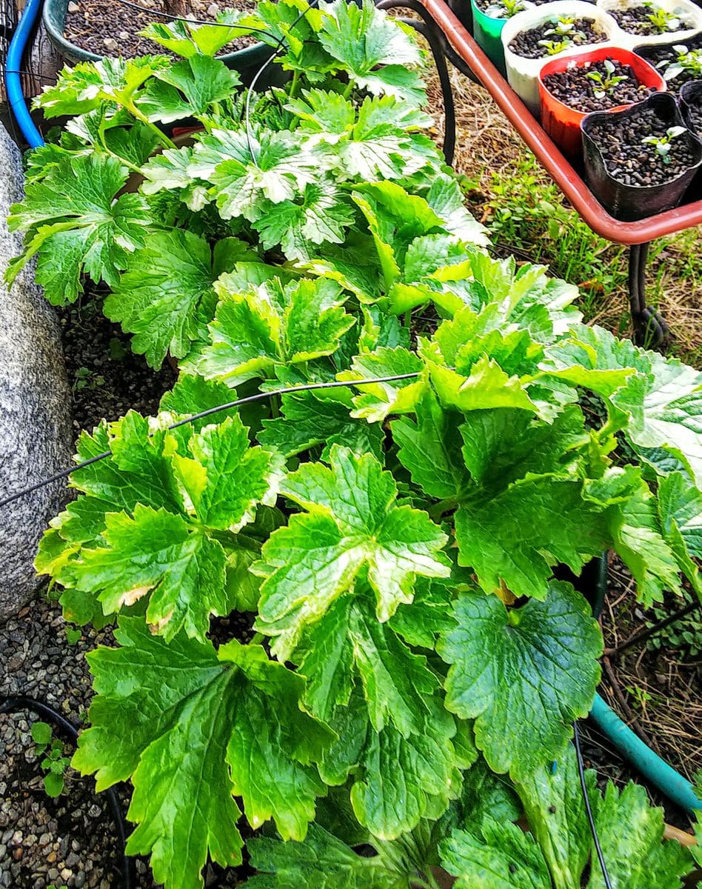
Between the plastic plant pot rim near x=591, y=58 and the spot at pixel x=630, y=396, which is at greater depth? The plastic plant pot rim near x=591, y=58.
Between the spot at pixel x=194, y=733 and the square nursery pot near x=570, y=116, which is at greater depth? The square nursery pot near x=570, y=116.
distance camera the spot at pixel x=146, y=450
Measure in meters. Roughly 0.594 m.
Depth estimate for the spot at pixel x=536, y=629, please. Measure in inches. Roughly 24.3 in.
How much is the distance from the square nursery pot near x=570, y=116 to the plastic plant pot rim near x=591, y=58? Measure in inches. Roughly 4.3 in.
